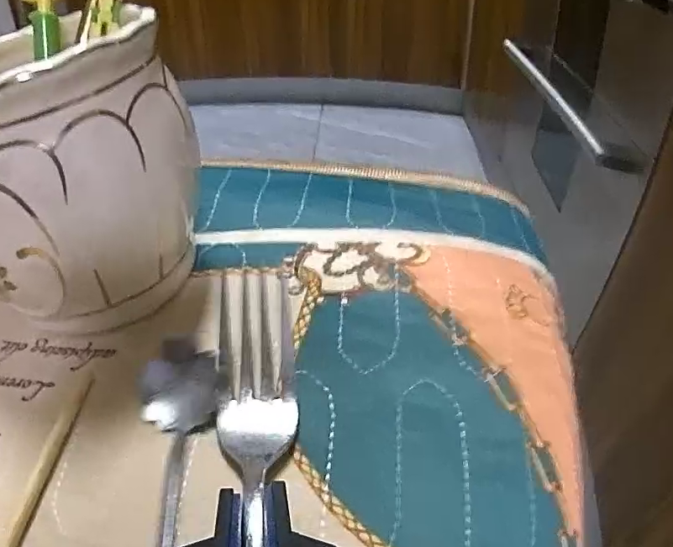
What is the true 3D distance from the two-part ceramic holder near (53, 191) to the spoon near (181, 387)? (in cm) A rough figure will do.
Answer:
7 cm.
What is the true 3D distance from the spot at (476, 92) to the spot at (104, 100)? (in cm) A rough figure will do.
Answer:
141 cm.
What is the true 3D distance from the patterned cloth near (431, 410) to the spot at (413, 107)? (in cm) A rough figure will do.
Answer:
154 cm.
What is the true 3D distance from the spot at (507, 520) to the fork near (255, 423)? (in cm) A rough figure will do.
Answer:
7 cm.
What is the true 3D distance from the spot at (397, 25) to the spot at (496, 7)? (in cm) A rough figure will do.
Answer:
36 cm.
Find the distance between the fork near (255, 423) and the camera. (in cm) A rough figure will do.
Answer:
14 cm.
